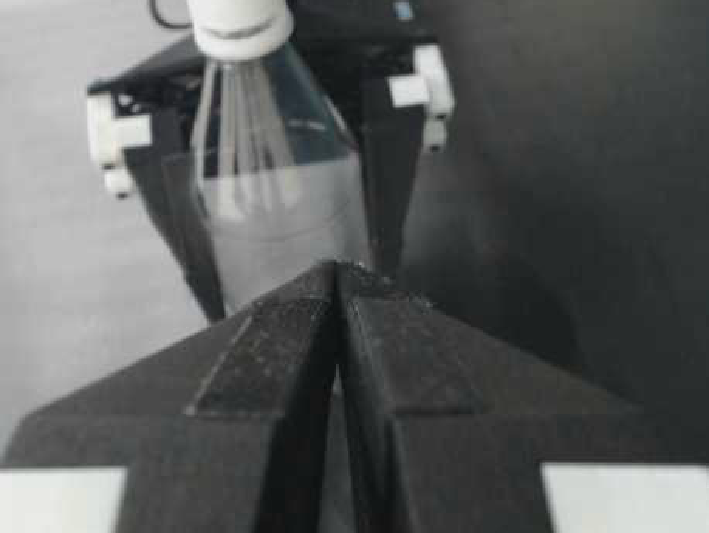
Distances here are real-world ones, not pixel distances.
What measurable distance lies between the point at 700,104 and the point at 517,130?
0.072 m

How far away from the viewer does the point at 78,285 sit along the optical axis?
36.5 cm

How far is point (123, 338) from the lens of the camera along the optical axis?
0.348 m

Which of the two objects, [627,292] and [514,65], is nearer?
[627,292]

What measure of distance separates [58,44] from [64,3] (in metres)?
0.031

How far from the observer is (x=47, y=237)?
1.252 feet

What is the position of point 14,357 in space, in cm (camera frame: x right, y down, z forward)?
(-11.8, 3.2, 34.8)

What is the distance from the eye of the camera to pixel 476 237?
372 mm

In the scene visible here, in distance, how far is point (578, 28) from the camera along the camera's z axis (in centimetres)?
43.3

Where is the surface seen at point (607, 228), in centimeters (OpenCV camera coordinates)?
(9.1, -1.4, 36.4)

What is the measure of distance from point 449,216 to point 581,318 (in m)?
0.064

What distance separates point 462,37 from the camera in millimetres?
437

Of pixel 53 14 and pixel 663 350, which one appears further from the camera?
pixel 53 14

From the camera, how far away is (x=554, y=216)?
14.55 inches

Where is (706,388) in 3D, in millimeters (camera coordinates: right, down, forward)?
(113, 39, 327)

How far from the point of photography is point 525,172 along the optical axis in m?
0.383

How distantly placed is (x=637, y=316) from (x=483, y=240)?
0.061 m

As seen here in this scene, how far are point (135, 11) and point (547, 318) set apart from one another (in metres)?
0.251

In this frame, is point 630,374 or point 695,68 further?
point 695,68

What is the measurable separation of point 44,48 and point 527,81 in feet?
0.723

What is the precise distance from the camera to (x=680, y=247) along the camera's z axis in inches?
14.03
